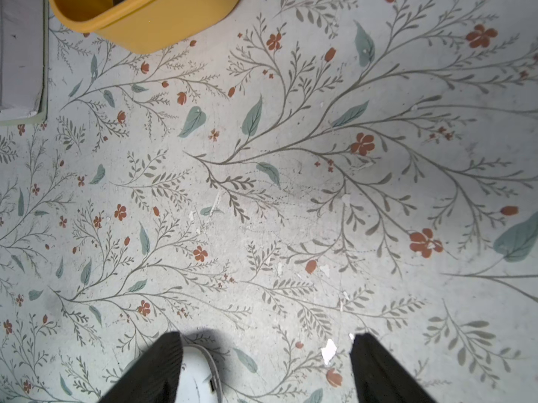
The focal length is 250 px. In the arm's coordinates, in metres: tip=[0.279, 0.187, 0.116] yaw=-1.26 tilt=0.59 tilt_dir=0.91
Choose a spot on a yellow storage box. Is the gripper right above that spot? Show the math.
Yellow storage box: at (171, 10)
Spot straight below the gripper: (320, 274)
Error right in the picture ≈ -0.105 m
Error up in the picture ≈ 0.188 m
Picture right, in the arm's axes = (cos(yaw), sin(yaw)) = (cos(-1.26), sin(-1.26)) = (0.306, -0.952)
Picture up, in the arm's axes = (-sin(yaw), cos(yaw)) = (0.952, 0.306)
Move = error right × picture right + error up × picture up = -0.105 × (0.306, -0.952) + 0.188 × (0.952, 0.306) = (0.147, 0.157) m
Goal = tip + move = (0.279, 0.187) + (0.147, 0.157) = (0.426, 0.344) m
Length of the move = √(0.147² + 0.157²) = 0.215 m
Lined up (within 0.02 m)? 0.215 ≥ 0.02, so no
